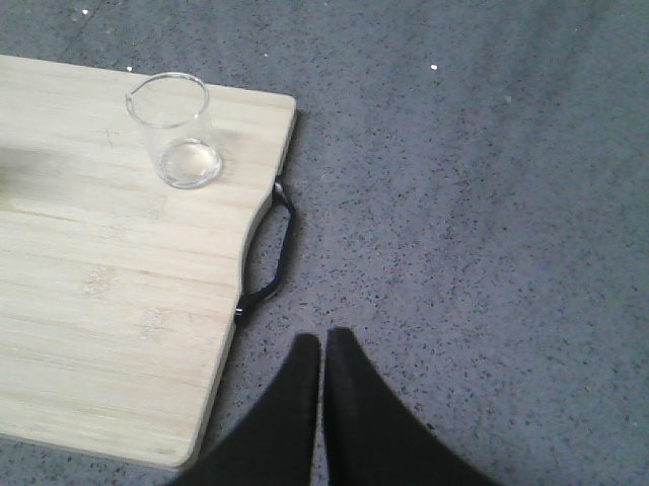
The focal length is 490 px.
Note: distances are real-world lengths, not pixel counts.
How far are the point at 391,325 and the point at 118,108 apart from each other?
25.8 centimetres

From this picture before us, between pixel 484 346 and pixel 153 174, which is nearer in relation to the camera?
pixel 484 346

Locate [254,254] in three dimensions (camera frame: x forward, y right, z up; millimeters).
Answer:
(326, -49, -15)

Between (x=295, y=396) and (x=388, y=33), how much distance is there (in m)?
0.454

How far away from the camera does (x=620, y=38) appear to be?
490 millimetres

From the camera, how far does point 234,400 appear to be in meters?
0.270

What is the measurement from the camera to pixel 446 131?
404mm

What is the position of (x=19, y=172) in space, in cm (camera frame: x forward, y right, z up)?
(33.8, -20.9, 4.0)

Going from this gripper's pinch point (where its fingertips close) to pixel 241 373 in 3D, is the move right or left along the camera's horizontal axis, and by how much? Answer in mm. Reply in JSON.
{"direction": "left", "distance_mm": 49}

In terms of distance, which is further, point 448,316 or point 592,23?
point 592,23

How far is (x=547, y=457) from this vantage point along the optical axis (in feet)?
0.861

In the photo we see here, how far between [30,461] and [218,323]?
11.0cm

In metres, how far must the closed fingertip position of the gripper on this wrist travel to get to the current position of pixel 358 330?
0.184

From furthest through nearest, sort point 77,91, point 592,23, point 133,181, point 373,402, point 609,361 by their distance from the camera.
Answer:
point 592,23 > point 77,91 > point 133,181 > point 609,361 > point 373,402

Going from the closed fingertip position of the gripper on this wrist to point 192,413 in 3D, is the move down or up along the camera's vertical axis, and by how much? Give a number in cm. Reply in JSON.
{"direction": "down", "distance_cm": 5.8}

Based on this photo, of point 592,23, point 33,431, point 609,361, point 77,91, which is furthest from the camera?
point 592,23

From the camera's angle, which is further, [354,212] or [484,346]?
[354,212]

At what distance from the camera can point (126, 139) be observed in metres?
0.359

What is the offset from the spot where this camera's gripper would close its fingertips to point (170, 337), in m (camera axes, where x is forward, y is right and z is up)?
(0.154, -0.087, -0.026)

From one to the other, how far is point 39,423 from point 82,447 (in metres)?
0.026

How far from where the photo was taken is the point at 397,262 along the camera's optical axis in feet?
1.074

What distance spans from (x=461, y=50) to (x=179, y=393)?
0.387 metres

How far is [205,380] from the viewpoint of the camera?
0.847 feet

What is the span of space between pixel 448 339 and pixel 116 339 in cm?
18.9

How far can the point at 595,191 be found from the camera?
0.372m

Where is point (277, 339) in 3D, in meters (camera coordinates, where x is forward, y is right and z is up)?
(0.291, -0.030, -0.063)

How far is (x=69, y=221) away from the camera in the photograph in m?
0.316
